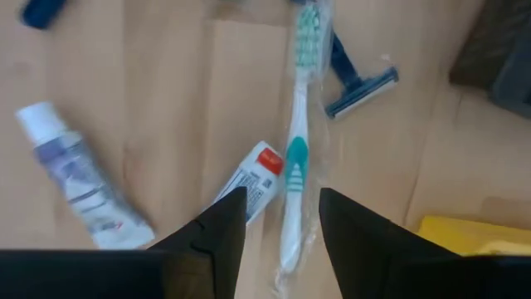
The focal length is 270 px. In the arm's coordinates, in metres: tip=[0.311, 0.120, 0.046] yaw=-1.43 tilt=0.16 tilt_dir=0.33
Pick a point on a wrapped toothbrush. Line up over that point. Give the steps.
Wrapped toothbrush: pixel (295, 162)
Spot straight below the gripper: (284, 167)
Error right in the picture ~ 0.006 m
Error up in the picture ~ 0.004 m
Picture right, in the arm's axes = (cos(yaw), sin(yaw)) = (cos(-1.43), sin(-1.43)) = (0.140, -0.990)
Picture up, in the arm's axes = (-sin(yaw), cos(yaw)) = (0.990, 0.140)
Move = error right * picture right + error up * picture up = 0.006 * (0.140, -0.990) + 0.004 * (0.990, 0.140) = (0.005, -0.005) m
Target = tip + move = (0.311, 0.120) + (0.005, -0.005) = (0.316, 0.115) m
Length of the move = sqrt(0.005**2 + (-0.005)**2) = 0.007 m
Lined up before the move (within 0.02 m)? 0.007 < 0.02, so yes
